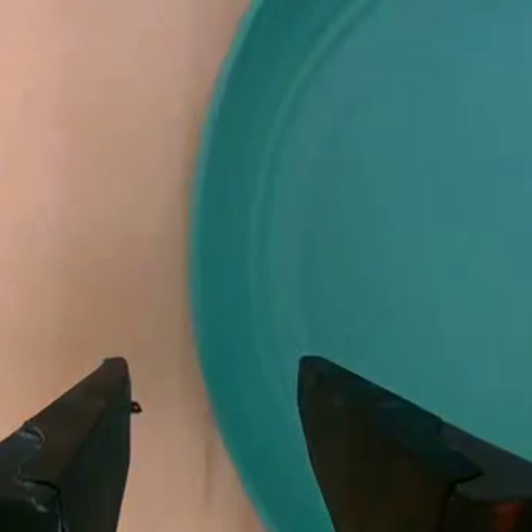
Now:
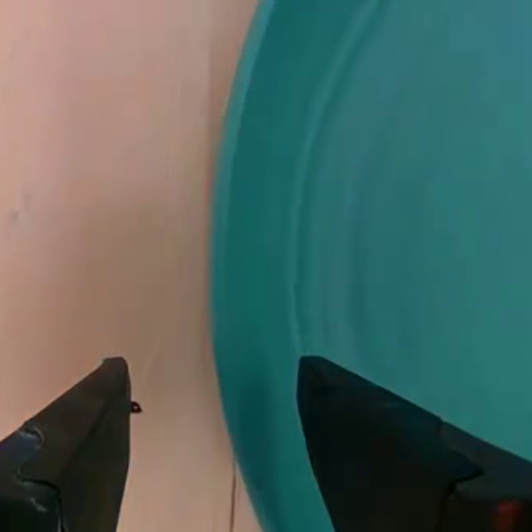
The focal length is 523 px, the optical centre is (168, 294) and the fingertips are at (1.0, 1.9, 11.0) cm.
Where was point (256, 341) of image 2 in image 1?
[228, 343]
